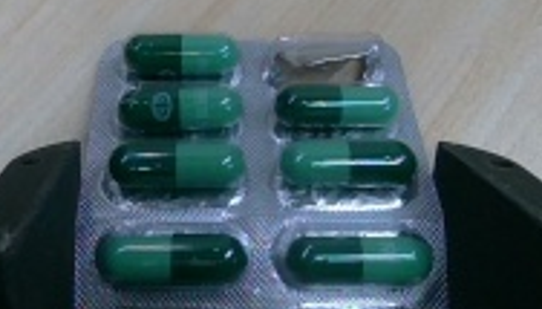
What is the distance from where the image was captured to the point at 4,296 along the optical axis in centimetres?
6.4

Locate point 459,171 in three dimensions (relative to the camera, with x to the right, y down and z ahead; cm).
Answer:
(2.6, 0.2, 9.0)

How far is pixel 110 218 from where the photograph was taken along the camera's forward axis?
85mm

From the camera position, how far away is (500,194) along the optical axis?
8.2cm

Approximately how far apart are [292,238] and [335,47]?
3.7cm

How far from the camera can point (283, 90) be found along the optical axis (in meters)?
0.096

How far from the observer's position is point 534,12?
0.137m

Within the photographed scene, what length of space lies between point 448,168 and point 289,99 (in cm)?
2.5

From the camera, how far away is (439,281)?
0.293 feet

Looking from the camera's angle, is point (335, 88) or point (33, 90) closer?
point (335, 88)

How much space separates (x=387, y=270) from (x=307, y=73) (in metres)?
0.034

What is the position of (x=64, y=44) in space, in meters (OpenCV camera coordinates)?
(-0.041, -0.022, 0.122)

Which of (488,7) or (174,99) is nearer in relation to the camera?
(174,99)

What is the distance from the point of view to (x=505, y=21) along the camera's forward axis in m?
0.135

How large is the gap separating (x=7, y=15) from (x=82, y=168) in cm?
4.9

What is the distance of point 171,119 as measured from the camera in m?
0.091
